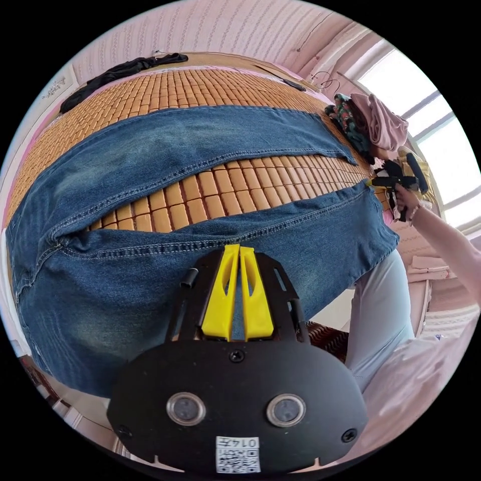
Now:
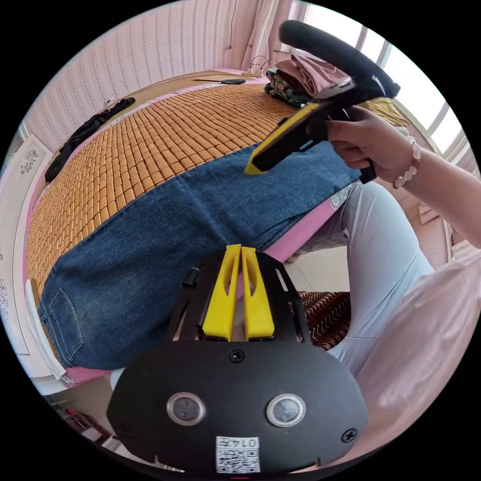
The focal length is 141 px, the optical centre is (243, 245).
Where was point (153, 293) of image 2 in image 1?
[136, 330]
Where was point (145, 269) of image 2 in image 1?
[125, 287]
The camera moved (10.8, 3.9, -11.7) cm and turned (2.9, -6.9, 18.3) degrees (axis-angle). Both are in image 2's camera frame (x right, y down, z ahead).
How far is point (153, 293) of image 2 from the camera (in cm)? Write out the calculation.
Same point in image 1: (136, 330)
Lens distortion: too large to triangulate
Depth: about 24.1 cm
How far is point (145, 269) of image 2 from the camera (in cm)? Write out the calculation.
Same point in image 1: (125, 287)
Lens distortion: too large to triangulate
Depth: about 24.8 cm
